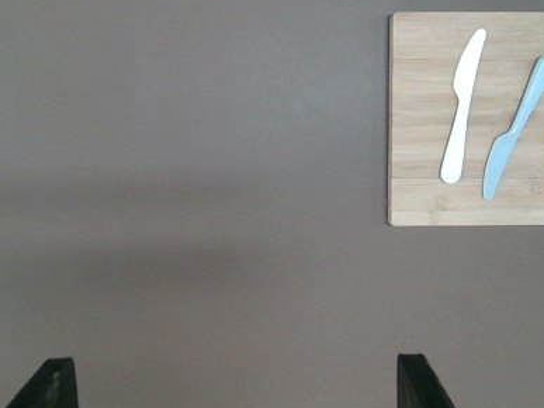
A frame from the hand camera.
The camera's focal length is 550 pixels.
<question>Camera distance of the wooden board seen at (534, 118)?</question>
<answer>0.599 m.</answer>
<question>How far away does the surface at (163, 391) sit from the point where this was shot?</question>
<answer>0.656 m.</answer>
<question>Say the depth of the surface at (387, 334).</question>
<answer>0.649 m.</answer>
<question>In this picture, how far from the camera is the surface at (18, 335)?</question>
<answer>0.644 m.</answer>
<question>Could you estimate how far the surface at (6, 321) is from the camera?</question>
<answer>0.641 m.</answer>
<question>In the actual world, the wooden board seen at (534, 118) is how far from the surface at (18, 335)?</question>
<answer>0.641 m.</answer>
